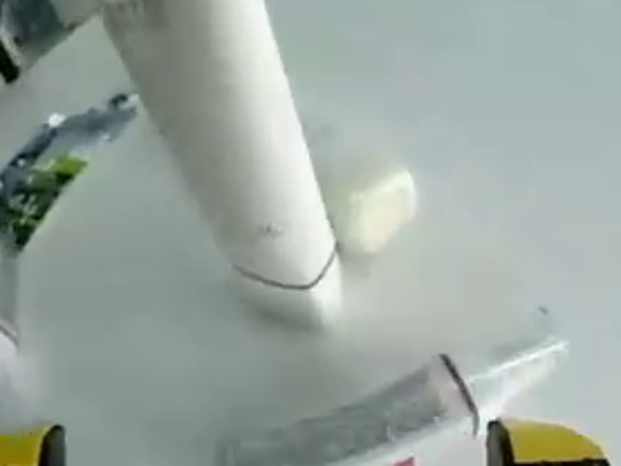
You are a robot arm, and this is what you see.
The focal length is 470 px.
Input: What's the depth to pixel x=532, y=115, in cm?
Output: 25.7
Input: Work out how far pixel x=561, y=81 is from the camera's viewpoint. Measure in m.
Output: 0.271
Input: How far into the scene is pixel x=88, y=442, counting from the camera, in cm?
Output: 18.2
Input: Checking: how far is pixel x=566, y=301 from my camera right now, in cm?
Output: 17.7
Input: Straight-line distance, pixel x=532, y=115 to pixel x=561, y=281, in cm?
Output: 11.9
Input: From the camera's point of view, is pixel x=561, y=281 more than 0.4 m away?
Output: No.
